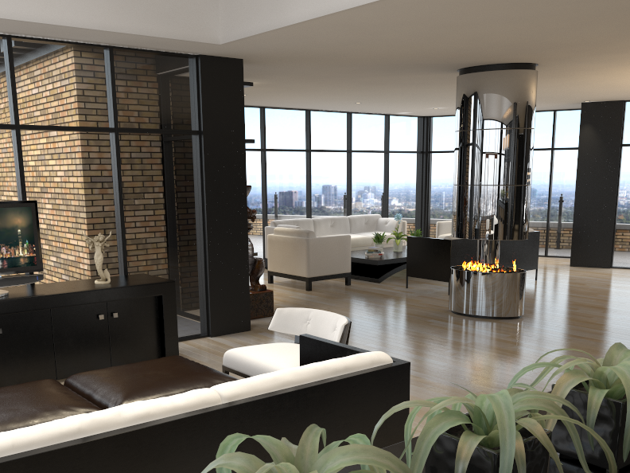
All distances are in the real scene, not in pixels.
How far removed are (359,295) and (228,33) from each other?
173 inches

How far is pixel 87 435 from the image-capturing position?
2374mm

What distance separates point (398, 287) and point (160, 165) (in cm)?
455

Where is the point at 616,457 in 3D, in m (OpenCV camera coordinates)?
(0.57, 0.42, 1.29)

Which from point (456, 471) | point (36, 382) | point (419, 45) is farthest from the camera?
point (419, 45)

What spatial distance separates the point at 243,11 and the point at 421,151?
29.8 feet

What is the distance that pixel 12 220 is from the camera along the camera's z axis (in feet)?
18.0

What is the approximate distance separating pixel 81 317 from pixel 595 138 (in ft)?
30.9

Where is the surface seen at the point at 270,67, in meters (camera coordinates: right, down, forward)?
(-0.47, -1.78, 7.76)

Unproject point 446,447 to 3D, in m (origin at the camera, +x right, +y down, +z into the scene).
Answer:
(0.22, 0.34, 1.12)

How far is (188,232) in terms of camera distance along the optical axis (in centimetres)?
701

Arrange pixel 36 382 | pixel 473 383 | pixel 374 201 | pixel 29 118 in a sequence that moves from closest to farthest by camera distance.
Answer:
pixel 36 382
pixel 473 383
pixel 29 118
pixel 374 201

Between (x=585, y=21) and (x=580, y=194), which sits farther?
(x=580, y=194)

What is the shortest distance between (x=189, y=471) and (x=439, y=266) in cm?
739

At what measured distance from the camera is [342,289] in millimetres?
10081

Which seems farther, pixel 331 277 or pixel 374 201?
pixel 374 201

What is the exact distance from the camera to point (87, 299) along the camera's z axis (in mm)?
5572

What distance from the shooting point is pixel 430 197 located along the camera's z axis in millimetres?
14872

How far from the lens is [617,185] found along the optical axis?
12.0m

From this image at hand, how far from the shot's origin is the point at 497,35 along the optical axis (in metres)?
6.12

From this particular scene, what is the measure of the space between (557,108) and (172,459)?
12229mm

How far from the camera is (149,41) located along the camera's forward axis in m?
6.18

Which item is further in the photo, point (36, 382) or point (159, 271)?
point (159, 271)
